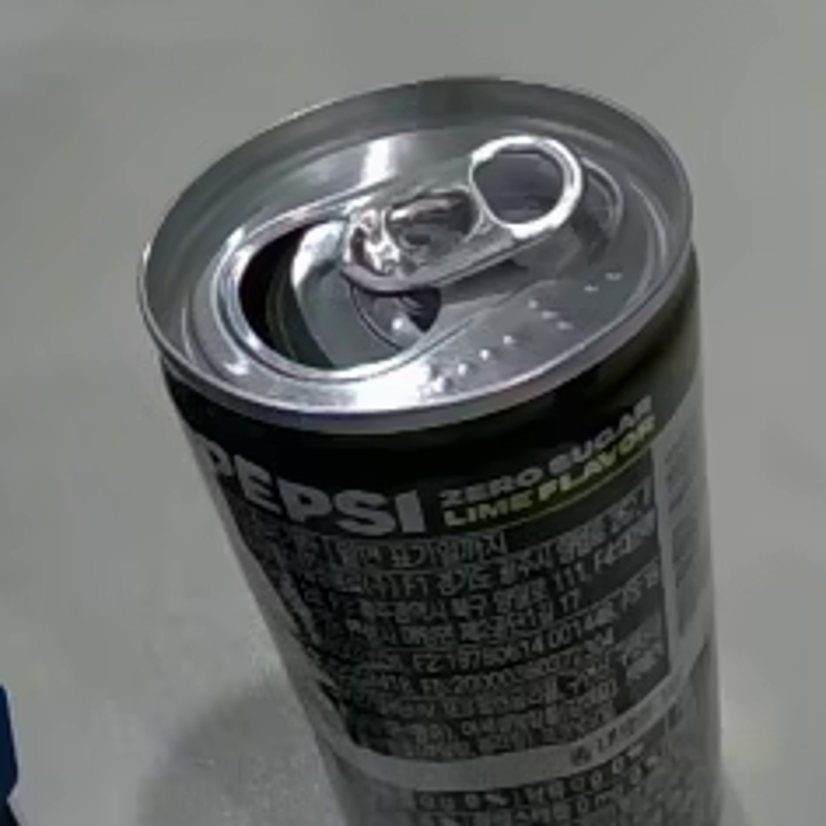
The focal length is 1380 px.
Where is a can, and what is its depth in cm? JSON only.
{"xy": [449, 414], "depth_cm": 11.1}
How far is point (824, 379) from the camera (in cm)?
25.3
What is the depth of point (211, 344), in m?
0.12
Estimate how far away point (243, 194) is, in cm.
13.7
